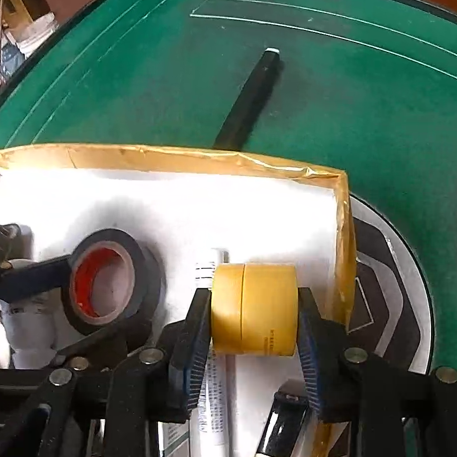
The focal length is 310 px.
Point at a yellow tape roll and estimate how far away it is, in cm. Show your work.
Position in the image: (255, 308)
Endpoints: (210, 308), (297, 310)
Span in pixels = sqrt((297 - 210)**2 + (310 - 308)**2) = 87 px
True span ~ 3.1 cm
Depth = focal length * true span / span in pixels = 310 * 3.1 / 87 = 11.0 cm
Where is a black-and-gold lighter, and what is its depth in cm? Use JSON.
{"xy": [271, 454], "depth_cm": 11.1}
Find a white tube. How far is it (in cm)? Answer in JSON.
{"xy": [216, 405], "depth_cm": 13.0}
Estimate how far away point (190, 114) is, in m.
0.22
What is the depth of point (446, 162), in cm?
19.0
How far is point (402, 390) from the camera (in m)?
0.06
